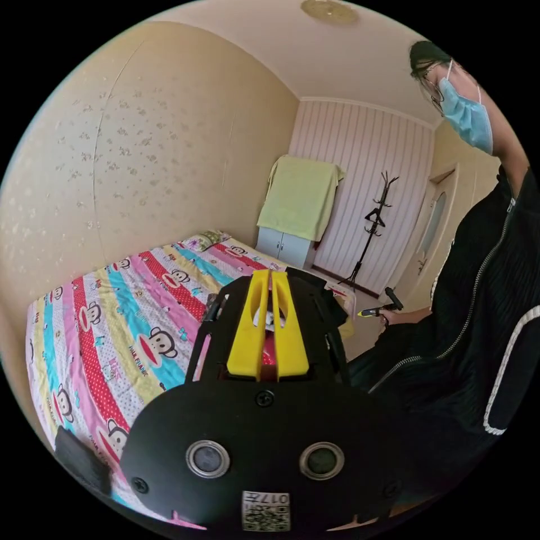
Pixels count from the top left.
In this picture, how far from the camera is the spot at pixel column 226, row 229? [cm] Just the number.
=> 258
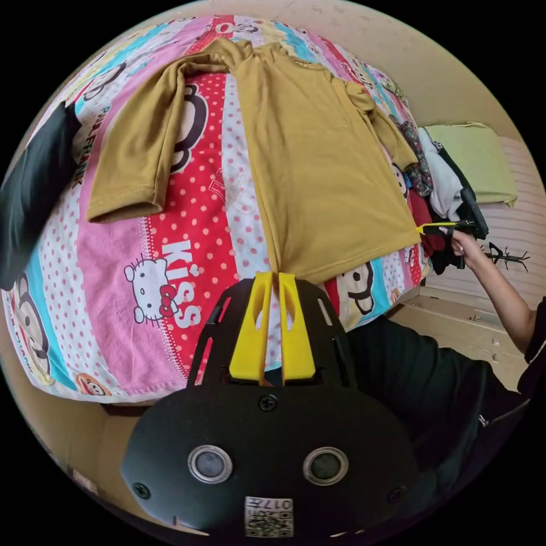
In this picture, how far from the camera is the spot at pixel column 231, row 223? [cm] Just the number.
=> 23
